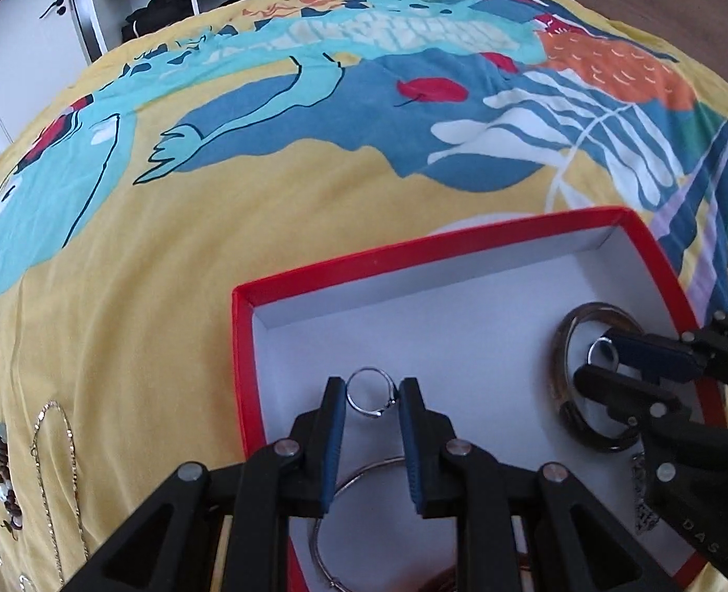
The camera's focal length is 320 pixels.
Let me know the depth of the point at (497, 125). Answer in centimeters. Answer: 18.1
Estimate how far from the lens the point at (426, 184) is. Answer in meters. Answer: 0.161
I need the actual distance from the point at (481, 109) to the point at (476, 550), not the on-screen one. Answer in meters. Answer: 0.273
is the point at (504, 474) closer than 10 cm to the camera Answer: Yep.
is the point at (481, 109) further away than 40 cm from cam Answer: Nope.
